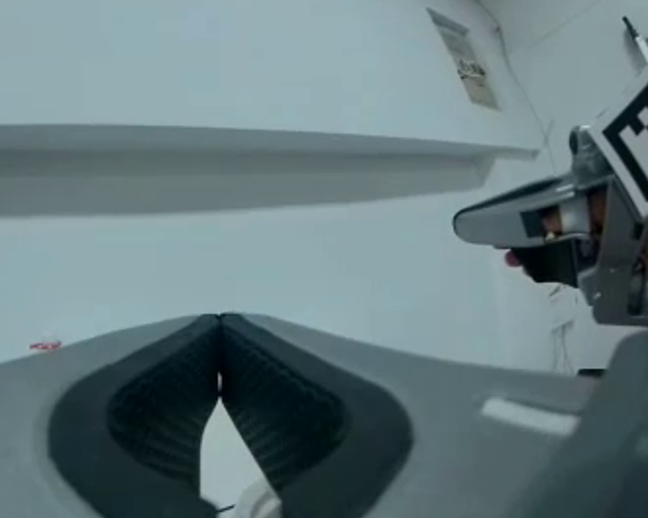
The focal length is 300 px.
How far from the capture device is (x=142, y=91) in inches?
17.09

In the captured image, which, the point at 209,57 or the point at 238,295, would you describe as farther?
the point at 238,295

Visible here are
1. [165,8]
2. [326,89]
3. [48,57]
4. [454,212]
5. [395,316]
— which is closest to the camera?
[48,57]

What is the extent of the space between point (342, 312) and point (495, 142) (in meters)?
1.038

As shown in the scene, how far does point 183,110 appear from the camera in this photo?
0.486m

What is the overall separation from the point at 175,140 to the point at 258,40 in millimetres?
347

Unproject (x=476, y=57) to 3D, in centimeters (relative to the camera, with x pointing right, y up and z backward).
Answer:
(93.8, 103.7, -144.8)

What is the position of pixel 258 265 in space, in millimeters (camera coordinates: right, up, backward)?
(-161, -21, -747)

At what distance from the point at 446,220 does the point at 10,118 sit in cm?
140.5

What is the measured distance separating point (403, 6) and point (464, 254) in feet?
3.562

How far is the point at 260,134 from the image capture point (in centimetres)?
61.9

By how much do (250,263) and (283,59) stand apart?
1.746ft

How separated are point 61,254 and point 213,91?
19.48 inches

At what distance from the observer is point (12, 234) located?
40.4cm

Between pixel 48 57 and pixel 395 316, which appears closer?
pixel 48 57

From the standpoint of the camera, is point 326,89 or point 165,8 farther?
point 326,89

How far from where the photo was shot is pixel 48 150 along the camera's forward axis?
42.8 cm

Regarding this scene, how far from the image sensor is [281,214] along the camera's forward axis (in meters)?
0.792

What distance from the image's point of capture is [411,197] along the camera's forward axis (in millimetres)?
1113

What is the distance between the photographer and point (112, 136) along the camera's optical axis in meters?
0.450

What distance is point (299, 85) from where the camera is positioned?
25.94 inches

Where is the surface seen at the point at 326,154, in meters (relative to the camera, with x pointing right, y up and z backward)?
(0.019, 0.311, -0.875)

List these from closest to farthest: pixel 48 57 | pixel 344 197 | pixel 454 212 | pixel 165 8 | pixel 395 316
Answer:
pixel 48 57 < pixel 165 8 < pixel 344 197 < pixel 395 316 < pixel 454 212
